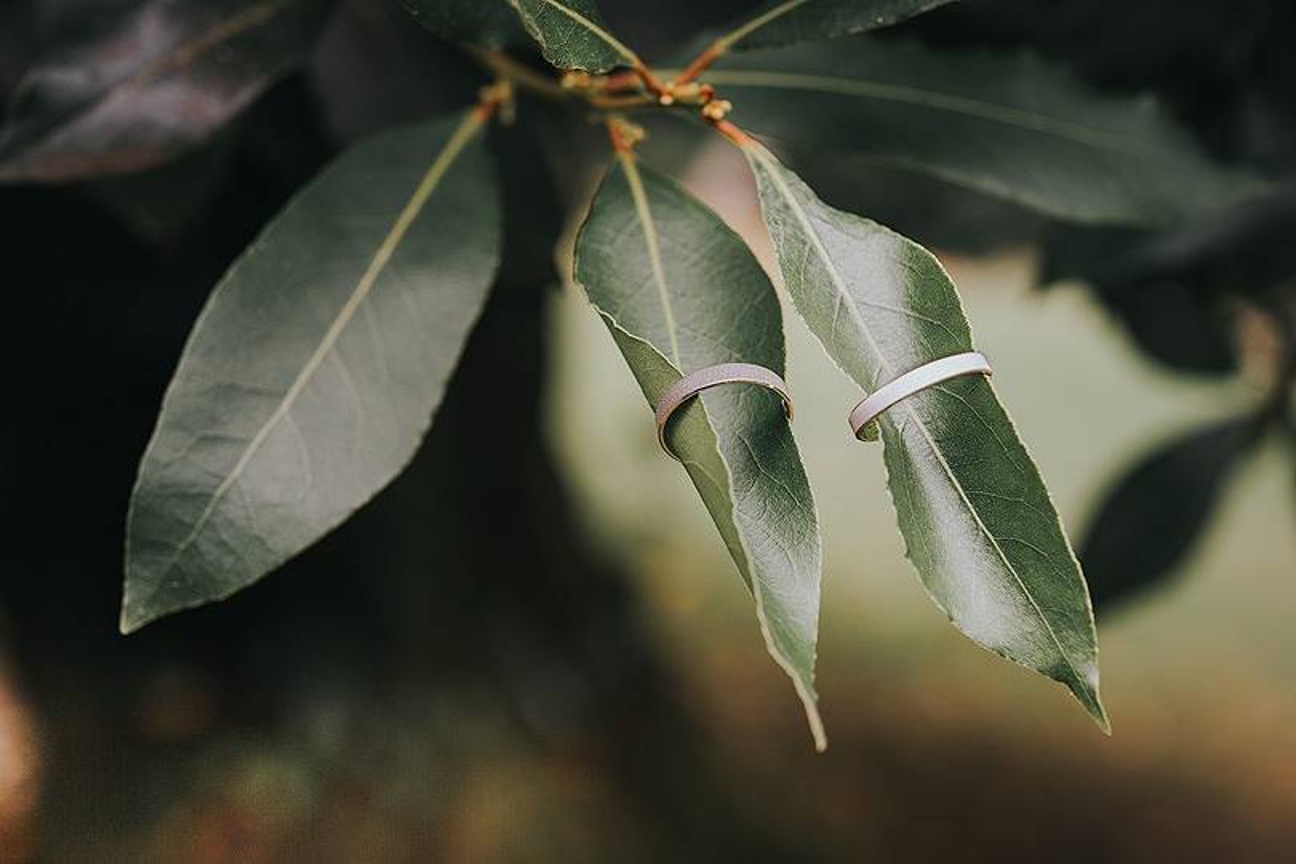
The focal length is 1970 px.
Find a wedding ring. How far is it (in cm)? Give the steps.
Location: (716, 381)
Edges: (655, 412), (776, 375)
Apparent span = √((776 − 655)² + (412 − 375)²) = 127 px
Real span ≈ 1.8 cm
Distance = focal length × real span ÷ apparent span = 1970 × 1.8 ÷ 127 = 27.9 cm
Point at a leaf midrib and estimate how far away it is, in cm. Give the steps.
Location: (906, 407)
Edges: (752, 148), (1079, 680)
Apparent span = √((1079 − 752)² + (680 − 148)²) = 624 px
Real span ≈ 9.3 cm
Distance = focal length × real span ÷ apparent span = 1970 × 9.3 ÷ 624 = 29.4 cm
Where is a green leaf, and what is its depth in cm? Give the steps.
Location: (720, 429)
Edges: (624, 156), (821, 746)
Apparent span = √((821 − 624)² + (746 − 156)²) = 622 px
Real span ≈ 9.2 cm
Distance = focal length × real span ÷ apparent span = 1970 × 9.2 ÷ 622 = 29.1 cm
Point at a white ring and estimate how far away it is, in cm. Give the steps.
Location: (916, 384)
Edges: (850, 416), (981, 354)
Apparent span = √((981 − 850)² + (416 − 354)²) = 145 px
Real span ≈ 2.0 cm
Distance = focal length × real span ÷ apparent span = 1970 × 2.0 ÷ 145 = 27.2 cm
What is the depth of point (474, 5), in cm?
31.1
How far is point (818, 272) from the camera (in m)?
0.285
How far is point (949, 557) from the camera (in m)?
0.276
